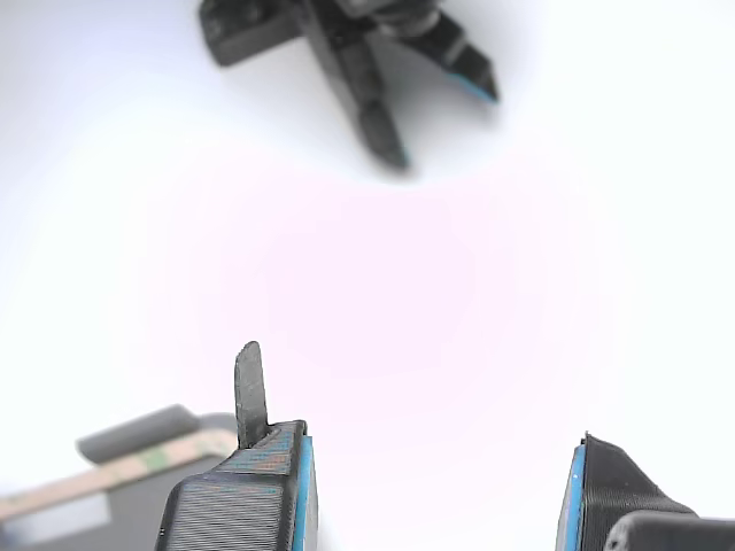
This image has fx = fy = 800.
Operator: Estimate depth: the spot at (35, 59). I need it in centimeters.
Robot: 54.4
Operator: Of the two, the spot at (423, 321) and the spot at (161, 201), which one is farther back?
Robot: spot at (161, 201)
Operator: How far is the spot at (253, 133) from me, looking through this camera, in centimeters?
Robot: 46.5
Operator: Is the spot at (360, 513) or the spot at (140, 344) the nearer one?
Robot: spot at (360, 513)
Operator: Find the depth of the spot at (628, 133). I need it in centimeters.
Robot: 41.9
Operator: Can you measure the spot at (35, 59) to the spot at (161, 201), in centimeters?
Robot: 21.4
